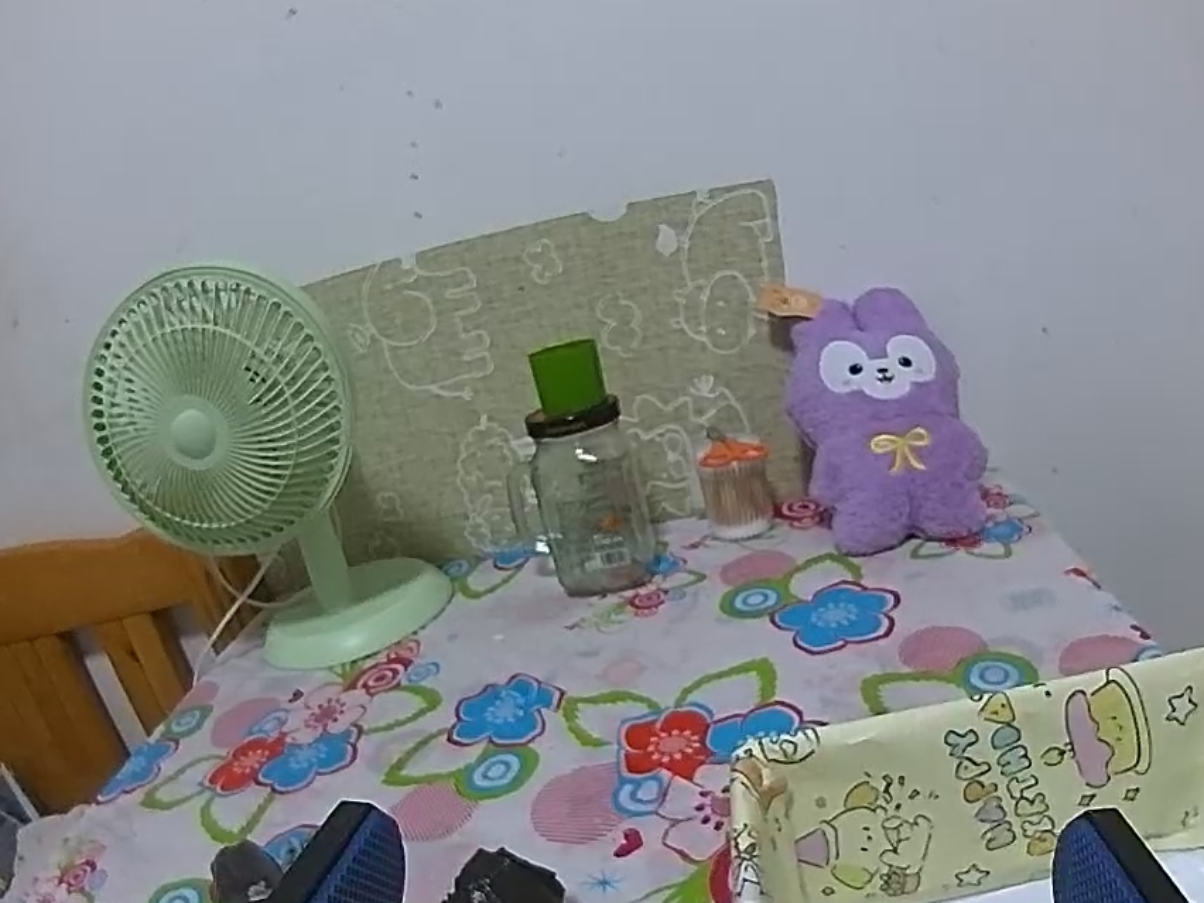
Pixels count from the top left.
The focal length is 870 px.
A grasp on the purple plush rabbit at (871, 383) requires a jaw opening of about 0.12m.
For the purple plush rabbit at (871, 383) versus the yellow cartoon-print box at (902, 810), closer to the camera is the yellow cartoon-print box.
